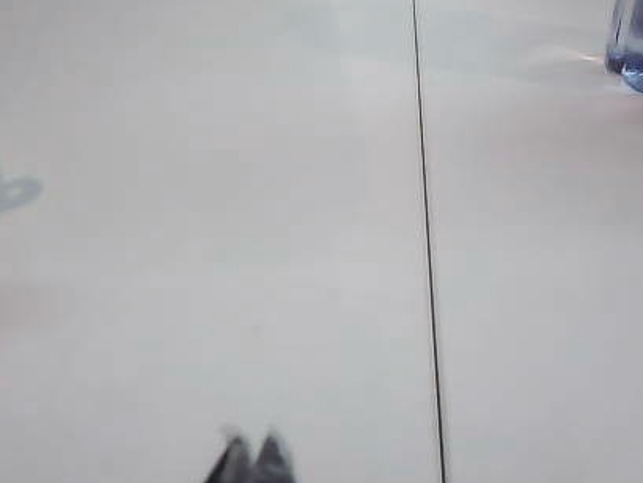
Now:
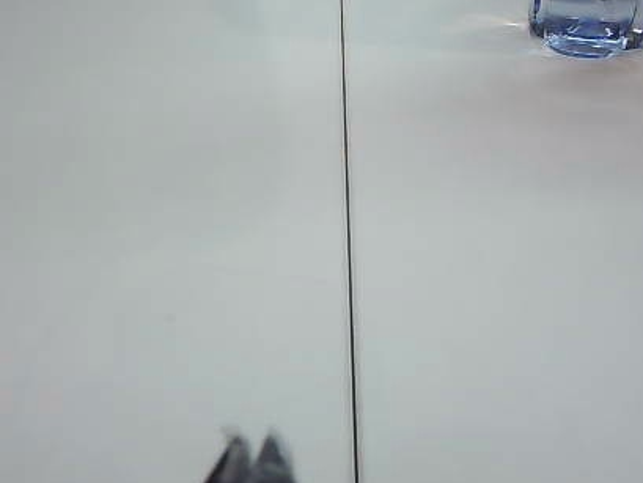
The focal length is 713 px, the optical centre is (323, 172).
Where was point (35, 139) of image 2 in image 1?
[118, 142]
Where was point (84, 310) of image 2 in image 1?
[171, 314]
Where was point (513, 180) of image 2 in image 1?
[593, 216]
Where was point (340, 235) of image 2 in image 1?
[420, 258]
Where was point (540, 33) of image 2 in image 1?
[617, 69]
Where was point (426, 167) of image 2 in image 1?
[505, 197]
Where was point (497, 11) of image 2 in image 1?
[572, 44]
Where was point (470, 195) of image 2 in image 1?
[550, 229]
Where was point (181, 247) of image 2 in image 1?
[264, 259]
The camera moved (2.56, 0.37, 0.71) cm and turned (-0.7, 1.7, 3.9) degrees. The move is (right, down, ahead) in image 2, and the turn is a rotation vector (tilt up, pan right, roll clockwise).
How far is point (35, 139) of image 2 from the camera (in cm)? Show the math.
Match in image 1: (118, 142)
Lens distortion: small
Corrected for the turn = (118, 142) rotated by (0.7, -1.7, -3.9) degrees = (93, 148)
Parallax in x = 93 − 35 = 58 px
Pixels from centre = 93 − 323 = -230 px
Depth = (focal length × move right − pixels from centre × move ahead) ÷ parallax = (713 × 2.56 − (-230) × 0.71) ÷ 58 = (1825.28 − (-163.3)) ÷ 58 = 1988.58 ÷ 58 = 34.3 cm
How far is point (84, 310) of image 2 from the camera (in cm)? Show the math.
Match in image 1: (171, 314)
Lens distortion: small
Corrected for the turn = (171, 314) rotated by (0.7, -1.7, -3.9) degrees = (159, 317)
Parallax in x = 159 − 84 = 75 px
Pixels from centre = 159 − 323 = -164 px
Depth = (focal length × move right − pixels from centre × move ahead) ÷ parallax = (713 × 2.56 − (-164) × 0.71) ÷ 75 = (1825.28 − (-116.44)) ÷ 75 = 1941.72 ÷ 75 = 25.9 cm
